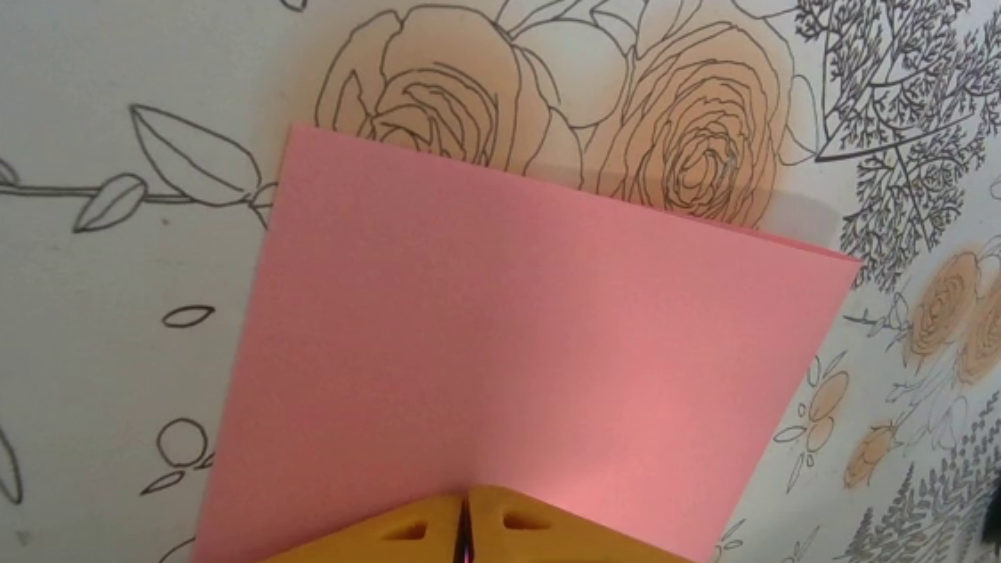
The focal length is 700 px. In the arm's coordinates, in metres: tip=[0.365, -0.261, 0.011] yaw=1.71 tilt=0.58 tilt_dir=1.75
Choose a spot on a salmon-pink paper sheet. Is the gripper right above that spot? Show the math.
Salmon-pink paper sheet: pixel (463, 325)
Where the gripper would land: (460, 518)
Error right in the picture ≈ -0.002 m
Error up in the picture ≈ 0.033 m
Picture right, in the arm's axes = (cos(yaw), sin(yaw)) = (cos(1.71), sin(1.71)) = (-0.139, 0.990)
Picture up, in the arm's axes = (-sin(yaw), cos(yaw)) = (-0.990, -0.139)
Move = error right * picture right + error up * picture up = -0.002 * (-0.139, 0.990) + 0.033 * (-0.990, -0.139) = (-0.032, -0.007) m
Target = tip + move = (0.365, -0.261) + (-0.032, -0.007) = (0.333, -0.268) m
Length of the move = sqrt((-0.032)^2 + (-0.007)^2) = 0.033 m
Lined up (within 0.02 m)? 0.033 >= 0.02, so no
